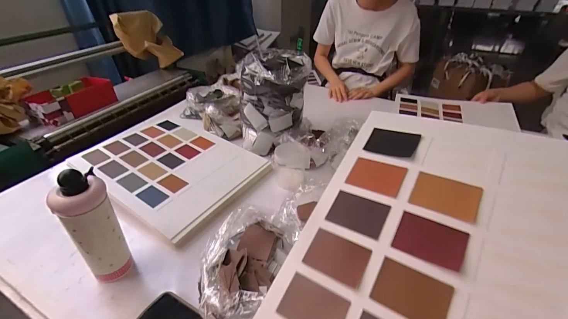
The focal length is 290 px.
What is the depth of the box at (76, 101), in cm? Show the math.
Opposite edges: (28, 114), (113, 87)
Physical size ≈ 35.3 cm
Size in pixels = √((113 - 28)² + (114 - 87)²) = 89 px
Distance from the camera = focal length · physical size / size in pixels = 290 · 35.3 / 89 = 115.0 cm
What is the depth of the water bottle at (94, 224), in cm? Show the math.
Opposite edges: (61, 170), (127, 271)
Physical size ≈ 21.9 cm
Size in pixels = √((127 - 61)² + (271 - 170)²) = 121 px
Distance from the camera = focal length · physical size / size in pixels = 290 · 21.9 / 121 = 52.5 cm
